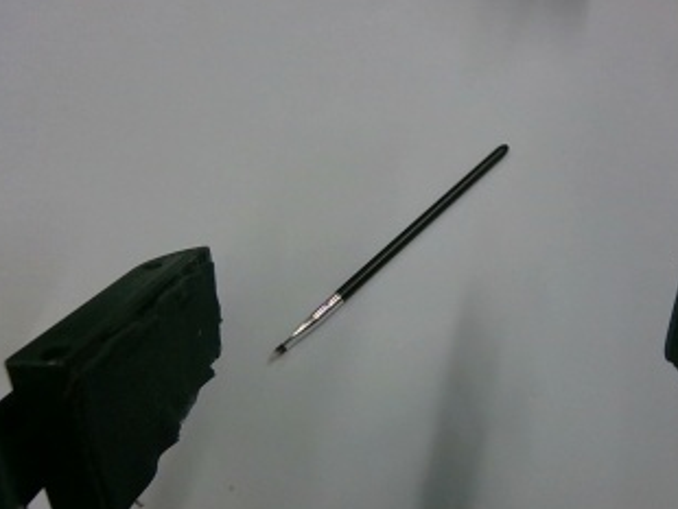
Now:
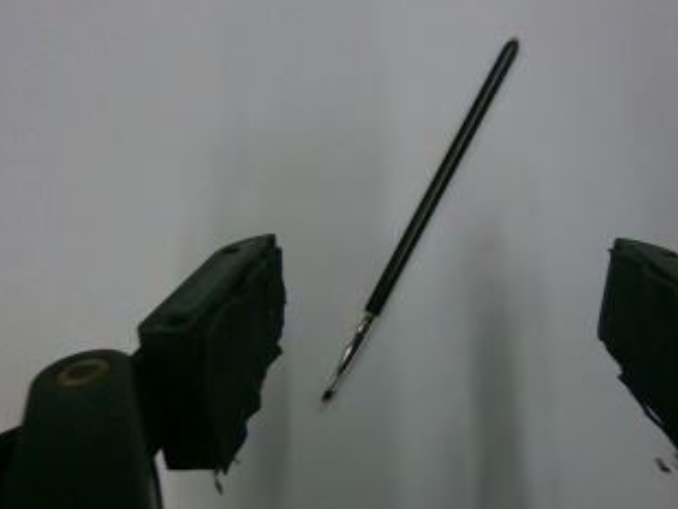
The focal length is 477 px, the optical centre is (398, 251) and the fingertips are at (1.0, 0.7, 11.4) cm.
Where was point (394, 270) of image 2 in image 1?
[369, 269]
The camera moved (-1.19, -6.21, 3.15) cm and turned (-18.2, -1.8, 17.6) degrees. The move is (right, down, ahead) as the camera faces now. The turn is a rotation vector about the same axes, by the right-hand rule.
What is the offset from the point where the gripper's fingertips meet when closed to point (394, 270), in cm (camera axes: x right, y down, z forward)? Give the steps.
Match in image 1: (369, 269)
Lens distortion: small
With the camera's turn undone = (369, 269) rotated by (18.2, 1.8, -17.6) degrees = (366, 123)
Shift in y = 123 - 270 = -147 px
Pixels from centre = 123 - 251 = -128 px
Depth = (focal length * move down - pixels from centre * move ahead) / shift = (477 * (-6.21) - (-128) * 3.15) / (-147) = (-2962.17 - (-403.2)) / (-147) = -2558.97 / (-147) = 17.4 cm
Right of the camera = (x - centre x) * depth / focal length = (394 - 398) * 17.4 / 477 = -0.1 cm
Down from the camera = (y - centre y) * depth / focal length = (270 - 251) * 17.4 / 477 = 0.7 cm
From the fingertips = (right, down, depth) - fingertips = (-0.1, 0.7, 17.4) - (1.0, 0.7, 11.4) = (-1.1, 0.0, 6.0) cm
Between the fingers? no
